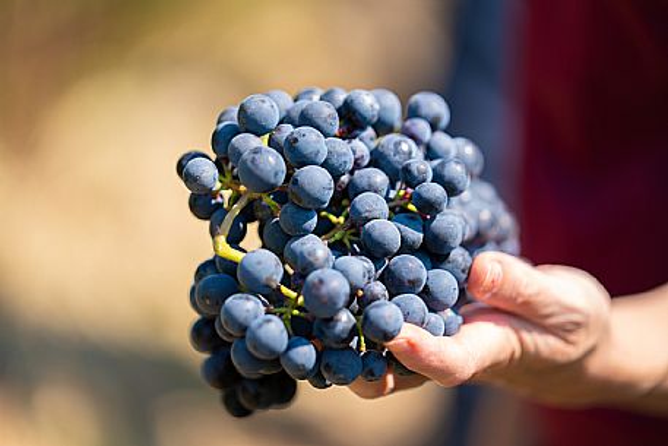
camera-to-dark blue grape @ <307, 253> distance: 15.8 inches.
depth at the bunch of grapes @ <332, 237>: 16.6 inches.
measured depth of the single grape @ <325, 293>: 15.5 inches.
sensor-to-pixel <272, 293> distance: 16.3 inches.
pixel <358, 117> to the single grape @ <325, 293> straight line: 2.8 inches.
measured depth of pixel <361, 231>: 16.4 inches.
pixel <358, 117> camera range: 17.3 inches.
